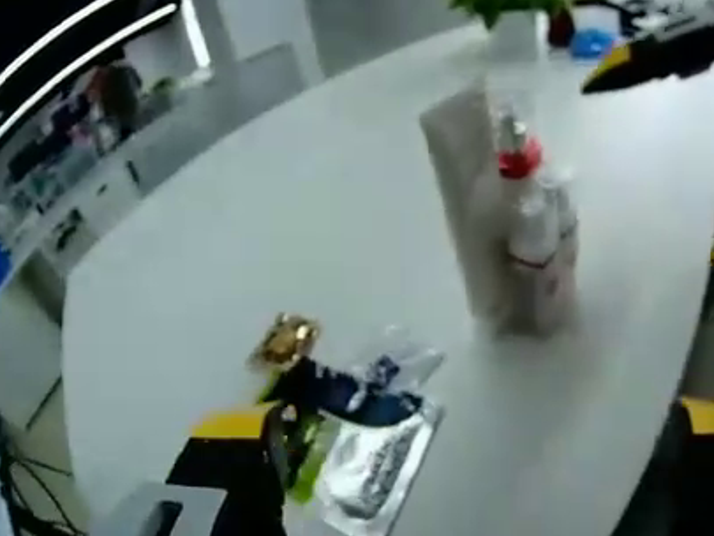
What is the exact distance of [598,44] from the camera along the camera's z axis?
0.654 meters

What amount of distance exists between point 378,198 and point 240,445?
1.390 feet

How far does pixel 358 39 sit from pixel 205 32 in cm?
131.0

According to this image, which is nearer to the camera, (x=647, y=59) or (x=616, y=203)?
(x=647, y=59)

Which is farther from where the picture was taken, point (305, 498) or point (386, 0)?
point (386, 0)

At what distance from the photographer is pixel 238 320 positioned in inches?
16.00

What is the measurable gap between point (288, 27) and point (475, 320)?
9.143 feet

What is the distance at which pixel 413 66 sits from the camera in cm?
98.6

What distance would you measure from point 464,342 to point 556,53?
91.2 cm

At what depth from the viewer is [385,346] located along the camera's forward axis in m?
0.310

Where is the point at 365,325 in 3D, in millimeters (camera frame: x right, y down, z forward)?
(7, 51, 336)

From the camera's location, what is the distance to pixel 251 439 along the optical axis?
89 millimetres

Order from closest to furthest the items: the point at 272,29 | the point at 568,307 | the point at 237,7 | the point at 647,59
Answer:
the point at 647,59 < the point at 568,307 < the point at 237,7 < the point at 272,29

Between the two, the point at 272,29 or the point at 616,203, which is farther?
the point at 272,29

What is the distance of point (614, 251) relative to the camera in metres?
0.284

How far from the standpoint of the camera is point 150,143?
1.106 metres

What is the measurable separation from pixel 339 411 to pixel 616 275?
0.259 metres

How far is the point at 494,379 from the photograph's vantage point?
251 millimetres

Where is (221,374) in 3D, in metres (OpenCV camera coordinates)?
(-0.144, 0.106, 0.356)

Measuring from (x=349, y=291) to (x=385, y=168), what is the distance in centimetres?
24.0

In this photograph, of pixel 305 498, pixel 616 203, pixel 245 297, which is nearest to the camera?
pixel 305 498

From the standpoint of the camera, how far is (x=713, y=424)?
2.27 inches

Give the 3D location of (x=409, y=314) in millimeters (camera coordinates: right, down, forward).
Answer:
(46, 41, 325)
